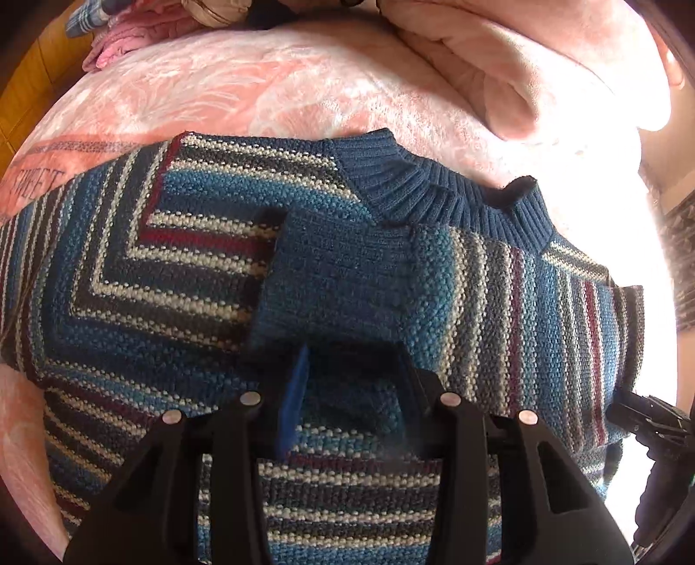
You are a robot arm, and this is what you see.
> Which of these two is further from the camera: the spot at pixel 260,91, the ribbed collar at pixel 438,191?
the spot at pixel 260,91
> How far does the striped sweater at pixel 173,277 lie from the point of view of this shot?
121 mm
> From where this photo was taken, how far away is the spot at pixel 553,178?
246 mm
